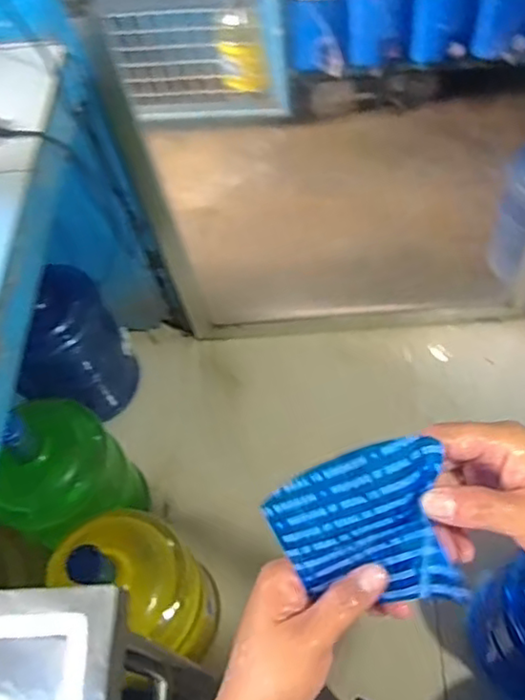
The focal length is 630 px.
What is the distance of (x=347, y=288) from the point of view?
2091 mm

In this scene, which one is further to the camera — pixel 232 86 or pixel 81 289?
pixel 232 86

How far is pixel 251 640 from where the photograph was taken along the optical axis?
13.08 inches

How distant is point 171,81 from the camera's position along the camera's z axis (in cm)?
203.7

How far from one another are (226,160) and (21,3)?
3.847 feet

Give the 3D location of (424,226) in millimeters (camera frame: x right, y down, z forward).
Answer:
(528, -403, 2038)

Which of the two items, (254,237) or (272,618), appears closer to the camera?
(272,618)

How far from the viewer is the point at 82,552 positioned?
971 mm

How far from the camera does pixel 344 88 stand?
6.736 feet

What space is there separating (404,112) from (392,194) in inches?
11.00

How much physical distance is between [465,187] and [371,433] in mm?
889

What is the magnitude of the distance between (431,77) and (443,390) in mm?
1064

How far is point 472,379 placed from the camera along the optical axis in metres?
1.56

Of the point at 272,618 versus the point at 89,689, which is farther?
the point at 89,689

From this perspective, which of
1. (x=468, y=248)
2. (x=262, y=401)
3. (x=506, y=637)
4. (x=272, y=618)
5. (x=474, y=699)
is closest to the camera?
(x=272, y=618)

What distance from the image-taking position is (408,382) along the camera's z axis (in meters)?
1.63

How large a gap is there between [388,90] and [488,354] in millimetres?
1008

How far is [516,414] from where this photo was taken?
1.50m

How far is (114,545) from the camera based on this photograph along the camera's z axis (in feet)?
3.47

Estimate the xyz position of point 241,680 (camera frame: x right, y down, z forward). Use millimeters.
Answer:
(-11, 173, 328)

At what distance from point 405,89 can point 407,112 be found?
7.3cm

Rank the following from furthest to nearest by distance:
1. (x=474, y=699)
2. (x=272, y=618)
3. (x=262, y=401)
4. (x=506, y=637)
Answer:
(x=262, y=401), (x=474, y=699), (x=506, y=637), (x=272, y=618)

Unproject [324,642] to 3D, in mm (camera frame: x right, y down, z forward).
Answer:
(32, 150, 320)
